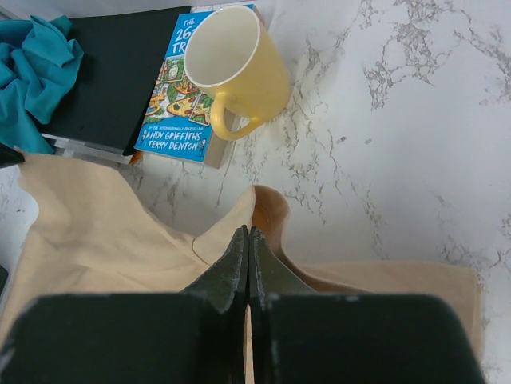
1. The book at (176, 130) would linger in the frame longest under a pan in which direction, right or left?
left
2. If this picture were projected onto a translucent screen, which side would the teal garment at (40, 63) be on for someone watching from behind it: right or left?
right
